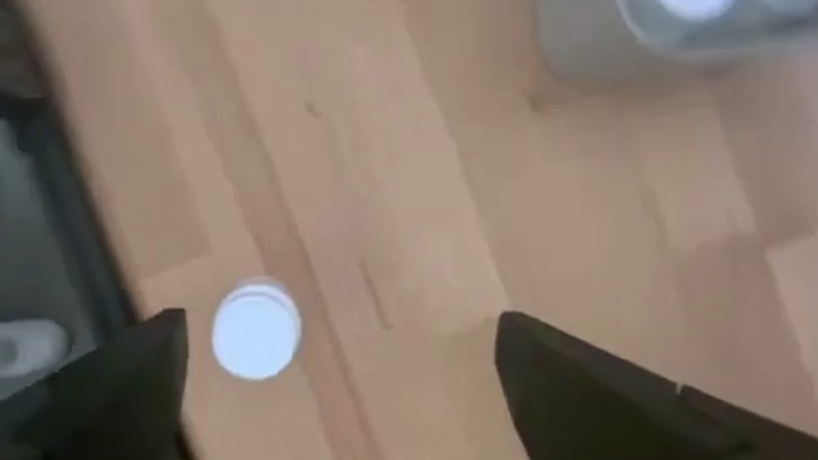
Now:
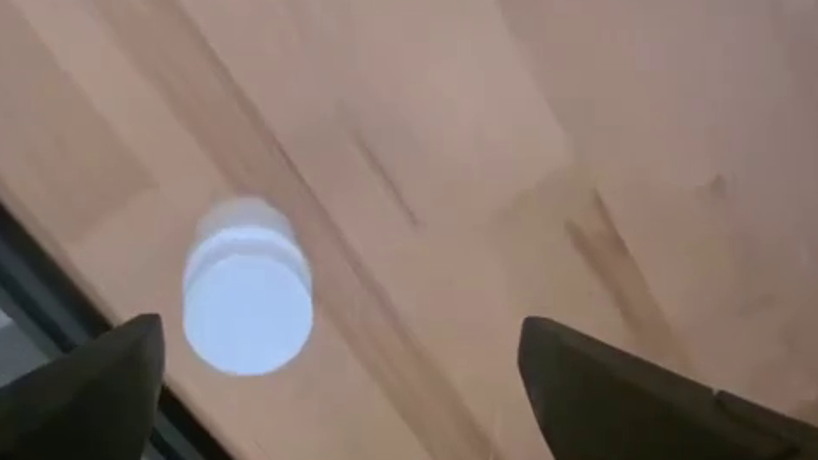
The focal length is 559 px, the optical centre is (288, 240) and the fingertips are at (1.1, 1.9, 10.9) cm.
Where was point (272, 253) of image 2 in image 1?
[279, 299]
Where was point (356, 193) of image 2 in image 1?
[348, 292]
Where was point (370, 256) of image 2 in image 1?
[347, 342]
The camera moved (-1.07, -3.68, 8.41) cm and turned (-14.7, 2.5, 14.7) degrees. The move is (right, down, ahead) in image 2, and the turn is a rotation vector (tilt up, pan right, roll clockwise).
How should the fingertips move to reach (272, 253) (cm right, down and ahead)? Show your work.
Same point in image 1: (279, 299)
Lens distortion: small
Without the rotation = (279, 299) rotated by (14.7, -2.5, -14.7) degrees = (251, 160)
Disparity in y = 160 - 253 = -93 px
Pixels from centre = 160 - 240 = -80 px
Depth = (focal length × move down - pixels from centre × move ahead) / disparity = (559 × (-3.68) - (-80) × 8.41) / (-93) = (-2057.12 - (-672.8)) / (-93) = -1384.32 / (-93) = 14.9 cm
Right of the camera = (x - centre x) × depth / focal length = (272 - 288) × 14.9 / 559 = -0.4 cm
Down from the camera = (y - centre y) × depth / focal length = (253 - 240) × 14.9 / 559 = 0.3 cm
Offset = (right, down, depth) - fingertips = (-0.4, 0.3, 14.9) - (1.1, 1.9, 10.9) = (-1.5, -1.6, 4.0) cm
Between the fingers? no
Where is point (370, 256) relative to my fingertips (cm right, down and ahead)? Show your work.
Same point in image 1: (347, 342)
Lens distortion: small
Without the rotation = (347, 342) rotated by (14.7, -2.5, -14.7) degrees = (327, 184)
Disparity in y = 184 - 256 = -72 px
Pixels from centre = 184 - 240 = -56 px
Depth = (focal length × move down - pixels from centre × move ahead) / disparity = (559 × (-3.68) - (-56) × 8.41) / (-72) = (-2057.12 - (-470.96)) / (-72) = -1586.16 / (-72) = 22.0 cm
Right of the camera = (x - centre x) × depth / focal length = (370 - 288) × 22.0 / 559 = 3.2 cm
Down from the camera = (y - centre y) × depth / focal length = (256 - 240) × 22.0 / 559 = 0.6 cm
Offset = (right, down, depth) - fingertips = (3.2, 0.6, 22.0) - (1.1, 1.9, 10.9) = (2.1, -1.3, 11.1) cm
Between the fingers? no
